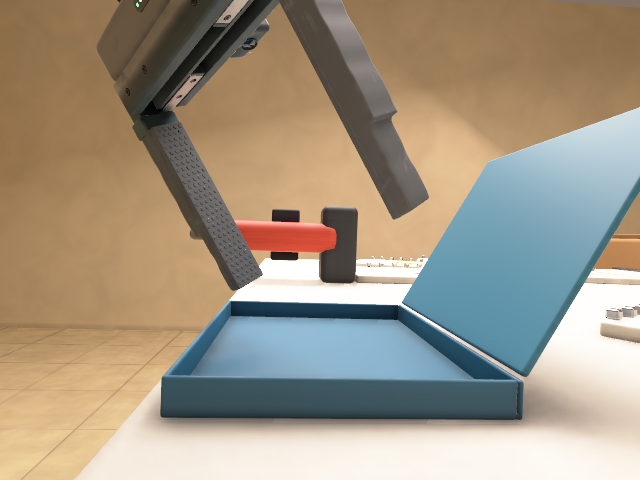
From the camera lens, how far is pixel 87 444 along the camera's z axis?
1694 millimetres

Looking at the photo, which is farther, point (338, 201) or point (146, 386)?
point (338, 201)

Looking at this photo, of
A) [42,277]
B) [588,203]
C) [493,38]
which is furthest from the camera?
[493,38]

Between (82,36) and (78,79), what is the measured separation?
0.34 meters

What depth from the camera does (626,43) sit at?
3.91 meters

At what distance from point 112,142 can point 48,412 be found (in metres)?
2.29

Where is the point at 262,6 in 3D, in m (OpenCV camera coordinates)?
(-0.031, -0.125, 0.241)

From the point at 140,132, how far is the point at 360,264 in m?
0.88

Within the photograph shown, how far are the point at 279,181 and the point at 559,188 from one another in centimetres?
349.6

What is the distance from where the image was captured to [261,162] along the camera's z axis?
3690 mm

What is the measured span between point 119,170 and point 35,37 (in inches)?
48.02

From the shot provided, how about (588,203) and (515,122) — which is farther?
(515,122)

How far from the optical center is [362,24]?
147.10 inches

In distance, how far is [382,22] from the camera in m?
3.75

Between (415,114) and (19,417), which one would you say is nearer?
(19,417)

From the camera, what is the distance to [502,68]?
12.566 ft

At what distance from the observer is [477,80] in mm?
3815

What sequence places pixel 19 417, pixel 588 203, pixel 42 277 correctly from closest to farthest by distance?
pixel 588 203 → pixel 19 417 → pixel 42 277

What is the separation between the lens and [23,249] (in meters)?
3.56

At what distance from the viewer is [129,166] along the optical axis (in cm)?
361.3

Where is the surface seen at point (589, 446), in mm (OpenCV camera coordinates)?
(107, 82, 179)

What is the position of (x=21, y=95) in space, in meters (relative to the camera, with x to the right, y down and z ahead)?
(-2.353, -1.139, 3.544)

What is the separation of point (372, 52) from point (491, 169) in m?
3.68
